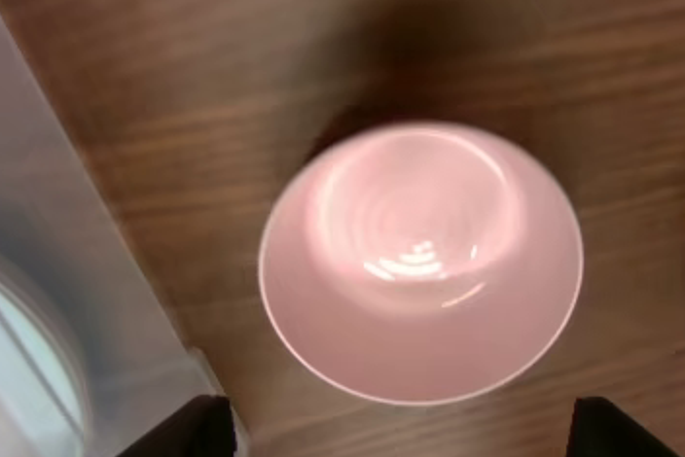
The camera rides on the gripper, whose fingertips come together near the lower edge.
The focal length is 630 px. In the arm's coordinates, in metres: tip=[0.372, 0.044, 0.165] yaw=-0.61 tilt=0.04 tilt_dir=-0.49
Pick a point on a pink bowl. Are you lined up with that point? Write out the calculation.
Pink bowl: at (423, 236)
Where the gripper would land: (374, 139)
Error right in the image ≈ 0.022 m
Error up in the image ≈ -0.056 m
Image right, in the arm's axes = (cos(yaw), sin(yaw)) = (cos(-0.61), sin(-0.61)) = (0.820, -0.573)
Image up, in the arm's axes = (-sin(yaw), cos(yaw)) = (0.573, 0.820)
Move = error right × image right + error up × image up = 0.022 × (0.820, -0.573) + (-0.056) × (0.573, 0.820) = (-0.014, -0.059) m
Goal = tip + move = (0.372, 0.044) + (-0.014, -0.059) = (0.358, -0.015) m
Length of the move = √((-0.014)² + (-0.059)²) = 0.061 m
Lined up (within 0.02 m)? 0.061 ≥ 0.02, so no
